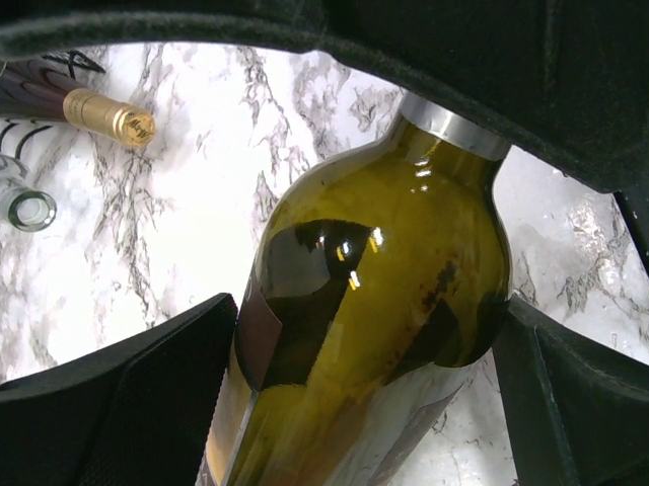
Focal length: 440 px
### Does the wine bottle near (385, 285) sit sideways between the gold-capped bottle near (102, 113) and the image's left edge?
no

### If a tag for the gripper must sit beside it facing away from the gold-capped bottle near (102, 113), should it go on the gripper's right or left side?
right

